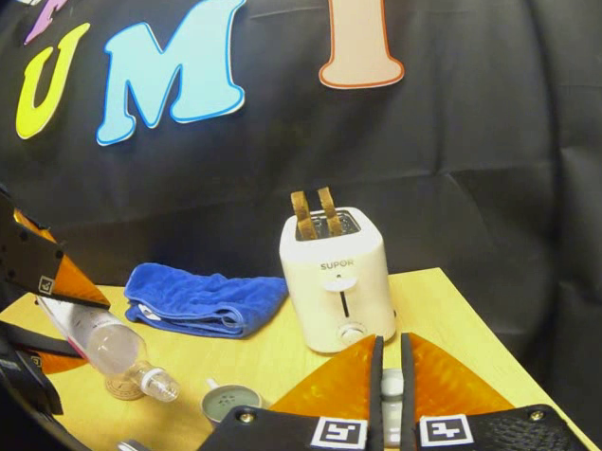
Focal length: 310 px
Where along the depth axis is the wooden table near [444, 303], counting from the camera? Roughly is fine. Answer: 44 cm
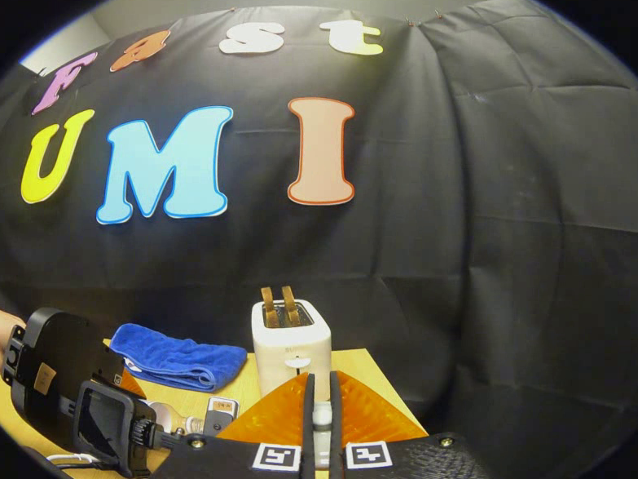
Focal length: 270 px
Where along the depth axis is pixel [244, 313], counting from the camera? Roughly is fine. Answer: 58 cm
